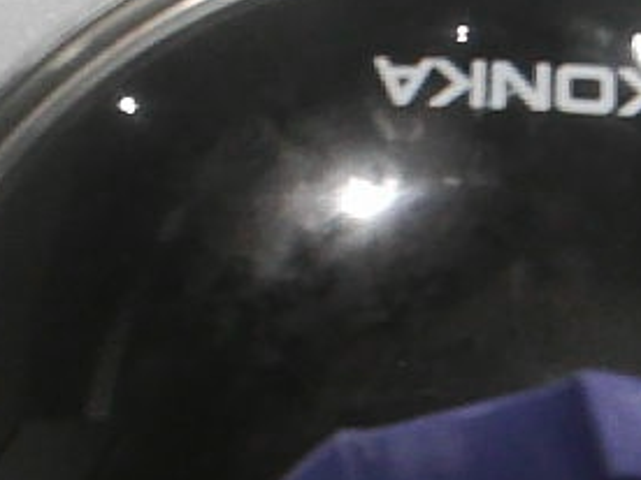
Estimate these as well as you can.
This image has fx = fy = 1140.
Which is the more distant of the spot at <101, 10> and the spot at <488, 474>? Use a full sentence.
Of the spot at <101, 10> and the spot at <488, 474>, the one with the larger depth is the spot at <101, 10>.
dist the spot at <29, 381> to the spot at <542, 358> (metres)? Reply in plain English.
Straight-line distance, the spot at <29, 381> to the spot at <542, 358>: 0.066 m.
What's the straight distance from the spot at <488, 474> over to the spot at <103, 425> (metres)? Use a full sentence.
The spot at <488, 474> and the spot at <103, 425> are 0.038 m apart.
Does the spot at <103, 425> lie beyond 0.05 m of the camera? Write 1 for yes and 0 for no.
1
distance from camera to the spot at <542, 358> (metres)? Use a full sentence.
The photo places the spot at <542, 358> at a depth of 0.144 m.
